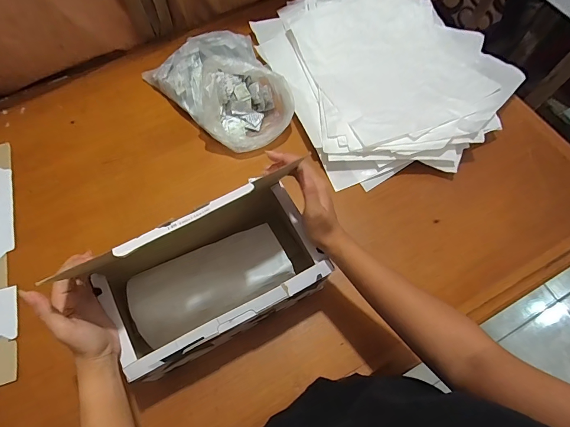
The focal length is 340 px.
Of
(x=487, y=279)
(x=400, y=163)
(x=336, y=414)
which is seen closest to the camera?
(x=336, y=414)

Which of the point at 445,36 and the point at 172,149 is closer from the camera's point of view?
the point at 172,149

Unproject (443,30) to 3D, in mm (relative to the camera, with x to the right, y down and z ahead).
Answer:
(310, -358, 733)

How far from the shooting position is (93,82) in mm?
669

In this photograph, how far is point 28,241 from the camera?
20.61 inches

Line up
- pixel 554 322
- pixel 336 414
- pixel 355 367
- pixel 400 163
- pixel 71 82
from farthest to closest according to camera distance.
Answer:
pixel 554 322, pixel 71 82, pixel 400 163, pixel 355 367, pixel 336 414

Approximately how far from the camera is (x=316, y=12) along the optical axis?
2.328 feet

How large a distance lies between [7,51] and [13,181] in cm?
21.4

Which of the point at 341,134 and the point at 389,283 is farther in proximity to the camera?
the point at 341,134

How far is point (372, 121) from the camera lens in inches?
23.83

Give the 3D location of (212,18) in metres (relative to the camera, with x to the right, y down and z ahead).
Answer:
(-0.163, -0.422, 0.773)

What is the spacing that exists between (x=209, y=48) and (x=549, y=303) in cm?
137.6

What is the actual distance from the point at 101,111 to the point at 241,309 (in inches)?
19.18

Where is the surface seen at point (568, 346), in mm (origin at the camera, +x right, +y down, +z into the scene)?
(950, 454, 1199)

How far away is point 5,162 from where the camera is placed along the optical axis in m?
0.580

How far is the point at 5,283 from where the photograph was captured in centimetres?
49.5

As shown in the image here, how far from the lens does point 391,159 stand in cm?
59.0

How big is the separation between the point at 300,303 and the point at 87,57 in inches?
24.21

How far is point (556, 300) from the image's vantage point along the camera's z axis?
50.22 inches

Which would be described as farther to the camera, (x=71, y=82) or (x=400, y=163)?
(x=71, y=82)

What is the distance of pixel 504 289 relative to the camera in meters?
0.530

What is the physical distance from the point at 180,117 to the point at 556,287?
4.626ft

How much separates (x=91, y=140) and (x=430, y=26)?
69.2 cm
